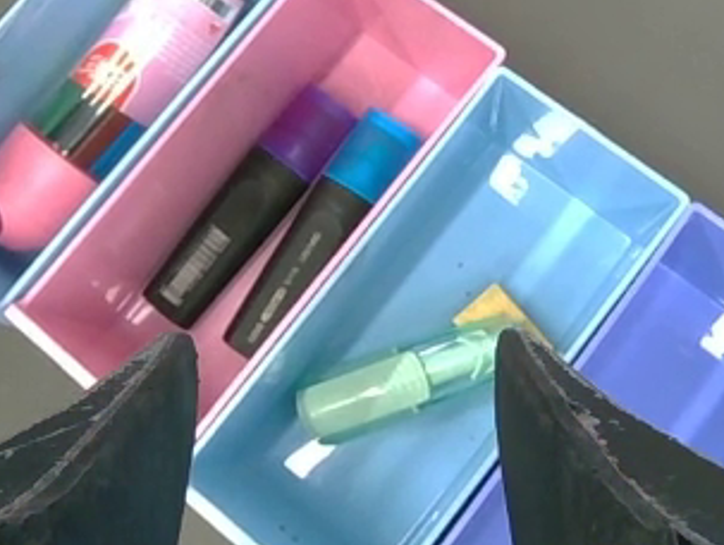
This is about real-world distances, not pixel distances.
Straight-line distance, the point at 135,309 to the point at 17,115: 8.7 cm.
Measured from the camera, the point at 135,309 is 36.6 cm away.
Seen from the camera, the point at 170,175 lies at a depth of 32.6 cm.
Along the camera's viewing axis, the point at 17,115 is 35.6 cm out.
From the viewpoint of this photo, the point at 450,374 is 33.2 cm away.
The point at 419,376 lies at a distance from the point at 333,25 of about 13.6 cm.
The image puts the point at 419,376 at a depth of 33.3 cm.
